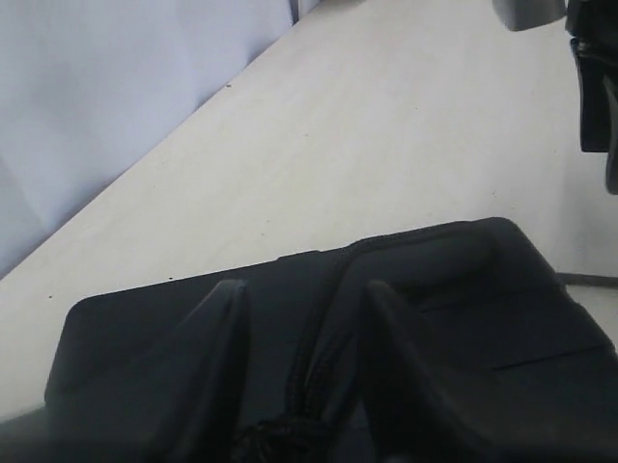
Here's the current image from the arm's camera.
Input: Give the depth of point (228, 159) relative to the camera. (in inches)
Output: 19.6 in
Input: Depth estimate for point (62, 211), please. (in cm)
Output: 44.7 cm
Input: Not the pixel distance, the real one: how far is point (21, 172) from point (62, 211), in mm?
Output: 55 mm
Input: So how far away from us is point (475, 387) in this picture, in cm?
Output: 7.1 cm
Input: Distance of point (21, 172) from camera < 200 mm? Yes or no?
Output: No
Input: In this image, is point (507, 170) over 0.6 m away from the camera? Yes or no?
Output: No
